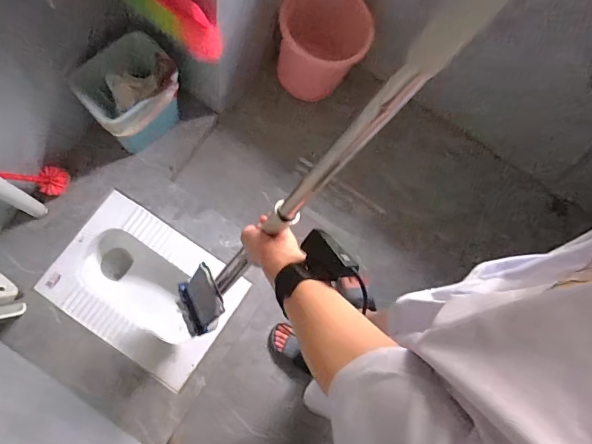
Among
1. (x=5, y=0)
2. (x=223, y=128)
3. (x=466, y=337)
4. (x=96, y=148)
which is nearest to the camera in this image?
(x=466, y=337)

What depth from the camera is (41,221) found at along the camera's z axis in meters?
1.208

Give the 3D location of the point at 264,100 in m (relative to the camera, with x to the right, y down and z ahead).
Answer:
(-0.123, -0.424, 1.436)

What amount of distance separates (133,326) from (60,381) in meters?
0.254

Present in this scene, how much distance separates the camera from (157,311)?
4.212 feet

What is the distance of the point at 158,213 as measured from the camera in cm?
130.0

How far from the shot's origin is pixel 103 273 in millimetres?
1297

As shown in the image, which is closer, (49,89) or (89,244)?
(49,89)

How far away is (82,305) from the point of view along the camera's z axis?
1.184 m

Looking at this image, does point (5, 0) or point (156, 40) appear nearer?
point (5, 0)

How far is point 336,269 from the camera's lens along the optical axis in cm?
46.3

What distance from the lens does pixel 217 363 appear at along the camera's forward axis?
1.232 meters

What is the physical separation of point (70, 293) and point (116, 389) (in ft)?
1.099

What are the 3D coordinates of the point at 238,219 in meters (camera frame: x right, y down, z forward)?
(-0.209, -0.005, 1.380)

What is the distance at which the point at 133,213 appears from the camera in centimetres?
128.2

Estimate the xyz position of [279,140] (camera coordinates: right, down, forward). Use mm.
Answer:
(-71, -299, 1519)

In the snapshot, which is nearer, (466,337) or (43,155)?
(466,337)

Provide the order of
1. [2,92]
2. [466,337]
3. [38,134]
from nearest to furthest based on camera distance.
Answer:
[466,337] → [2,92] → [38,134]

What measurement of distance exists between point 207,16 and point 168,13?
0.101 metres

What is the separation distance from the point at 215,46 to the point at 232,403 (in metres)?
1.051

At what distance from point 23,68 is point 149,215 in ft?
1.745

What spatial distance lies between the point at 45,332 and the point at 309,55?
1.174 meters

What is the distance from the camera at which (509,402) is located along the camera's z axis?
20.7 cm
